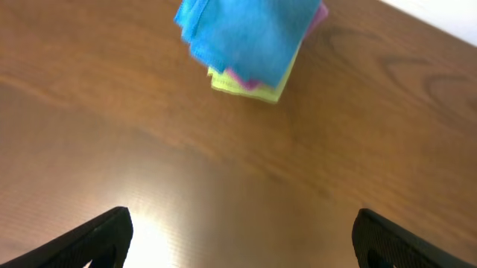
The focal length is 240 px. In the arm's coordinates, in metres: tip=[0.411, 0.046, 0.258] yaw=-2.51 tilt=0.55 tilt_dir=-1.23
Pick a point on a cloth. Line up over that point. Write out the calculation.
Cloth: at (244, 33)
Going straight down, the gripper lands at: (207, 168)
Gap right in the picture ~ 0.034 m
Gap up in the picture ~ 0.160 m
Picture right, in the arm's axes = (cos(yaw), sin(yaw)) = (cos(-2.51), sin(-2.51)) = (-0.807, -0.590)
Picture up, in the arm's axes = (-sin(yaw), cos(yaw)) = (0.590, -0.807)
Move = gap right * picture right + gap up * picture up = 0.034 * (-0.807, -0.590) + 0.160 * (0.590, -0.807) = (0.067, -0.149) m
Target = tip + move = (0.411, 0.046) + (0.067, -0.149) = (0.478, -0.103) m
Length of the move = sqrt(0.067**2 + (-0.149)**2) = 0.163 m
Lined up to begin with (within 0.02 m)? 0.163 >= 0.02, so no
